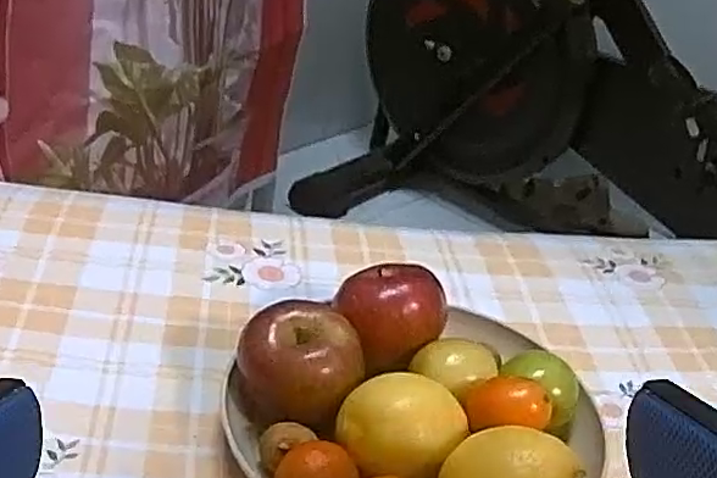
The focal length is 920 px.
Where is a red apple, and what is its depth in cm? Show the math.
Location: (393, 303)
Edges: (371, 266), (417, 349)
Size in the image = √((417 - 371)² + (349 - 266)²) = 95 px
Actual size ≈ 5.2 cm
Depth = focal length × actual size / size in the image = 920 × 5.2 / 95 = 50.4 cm
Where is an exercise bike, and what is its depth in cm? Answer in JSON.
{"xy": [494, 77], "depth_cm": 155.7}
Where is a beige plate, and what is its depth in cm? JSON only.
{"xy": [243, 440], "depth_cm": 42.2}
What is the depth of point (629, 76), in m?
1.409
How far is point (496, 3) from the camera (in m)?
1.518
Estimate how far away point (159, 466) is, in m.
0.422
